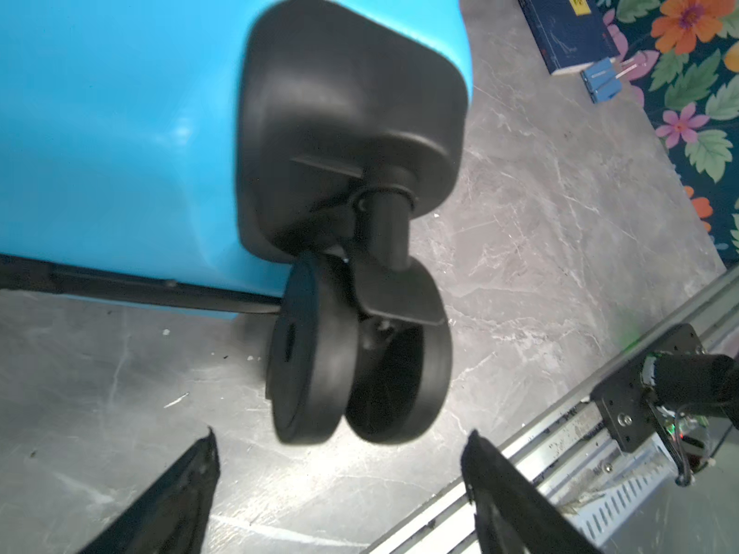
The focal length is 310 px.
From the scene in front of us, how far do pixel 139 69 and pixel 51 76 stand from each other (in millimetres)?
18

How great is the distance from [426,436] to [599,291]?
0.30 m

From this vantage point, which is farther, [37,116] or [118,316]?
[118,316]

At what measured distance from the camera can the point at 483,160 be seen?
405 mm

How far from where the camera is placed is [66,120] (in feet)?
0.22

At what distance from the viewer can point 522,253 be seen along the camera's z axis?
0.40 metres

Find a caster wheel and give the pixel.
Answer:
[352,354]

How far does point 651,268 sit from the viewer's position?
47.5 cm

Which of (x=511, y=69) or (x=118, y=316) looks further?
(x=511, y=69)

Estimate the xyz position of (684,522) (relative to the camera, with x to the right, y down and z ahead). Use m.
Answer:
(0.360, 0.264, 0.385)

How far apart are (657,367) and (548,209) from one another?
0.21 m

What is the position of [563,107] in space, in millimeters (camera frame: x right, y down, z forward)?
(282, -232, 483)

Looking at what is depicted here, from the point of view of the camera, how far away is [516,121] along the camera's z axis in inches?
17.38

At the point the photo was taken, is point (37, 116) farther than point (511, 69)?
No

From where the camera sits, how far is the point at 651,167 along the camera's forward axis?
20.81 inches

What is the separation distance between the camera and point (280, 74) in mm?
71

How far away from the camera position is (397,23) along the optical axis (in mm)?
83

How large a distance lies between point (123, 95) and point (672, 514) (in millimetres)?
587
